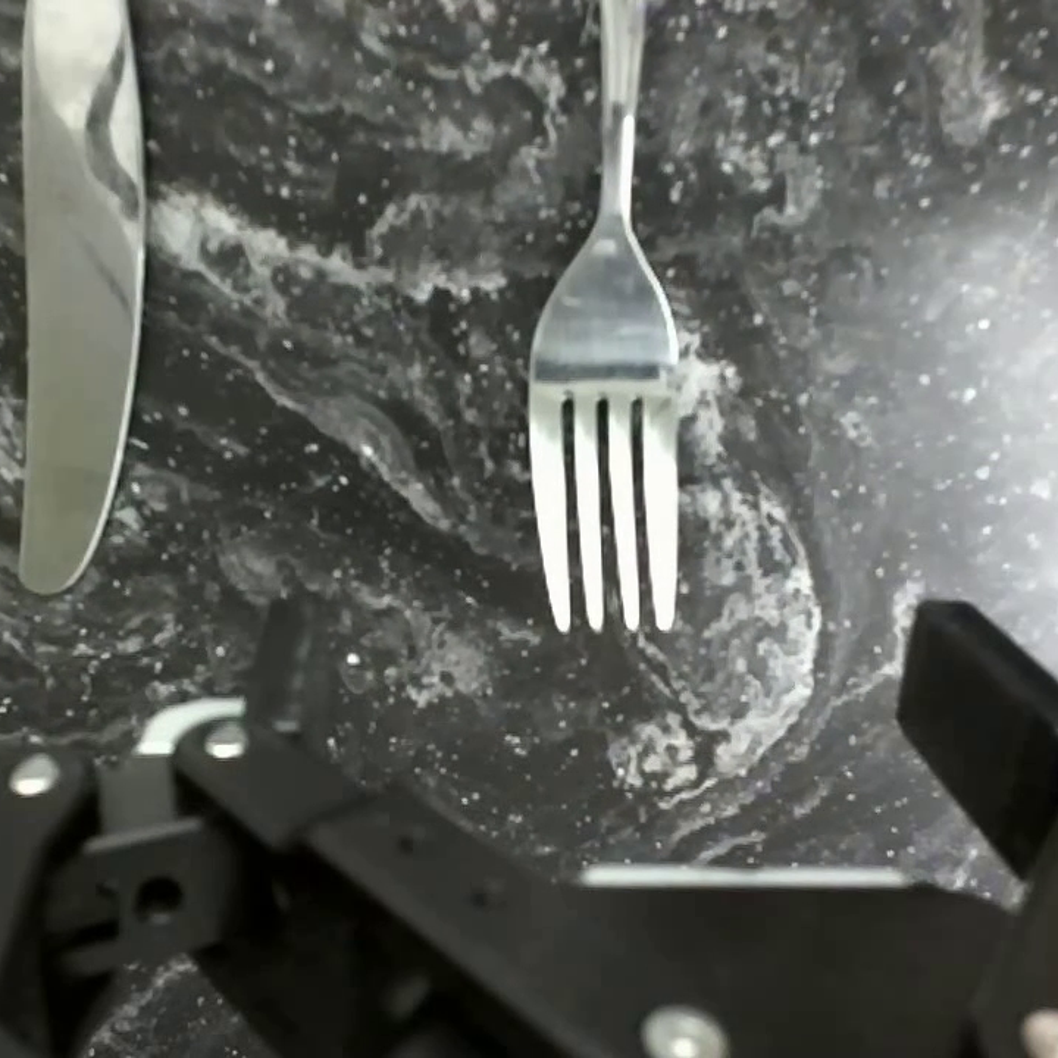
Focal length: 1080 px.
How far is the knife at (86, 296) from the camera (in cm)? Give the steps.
Real size ≈ 2.0 cm
Endpoints: (27, 296), (141, 297)
Size in pixels = √((141 - 27)² + (297 - 296)²) = 114 px
Depth = focal length × real size / size in pixels = 1080 × 2.0 / 114 = 18.9 cm
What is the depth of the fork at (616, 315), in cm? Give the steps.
Real size ≈ 2.3 cm
Endpoints: (542, 315), (670, 315)
Size in pixels = 670 - 542 = 128 px
Depth = focal length × real size / size in pixels = 1080 × 2.3 / 128 = 19.4 cm
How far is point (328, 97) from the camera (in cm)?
18.6
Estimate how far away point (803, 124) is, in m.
0.19
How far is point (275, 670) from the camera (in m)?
0.13
